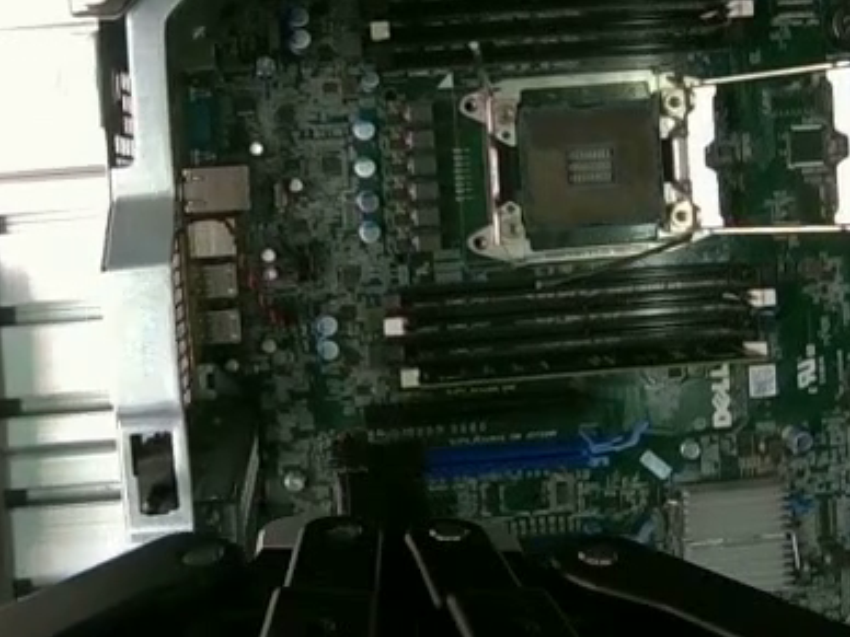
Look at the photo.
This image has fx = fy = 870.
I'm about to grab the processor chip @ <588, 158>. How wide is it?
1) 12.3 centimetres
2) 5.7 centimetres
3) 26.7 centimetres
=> 2)
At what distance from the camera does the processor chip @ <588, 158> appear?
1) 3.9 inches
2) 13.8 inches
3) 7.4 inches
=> 2)
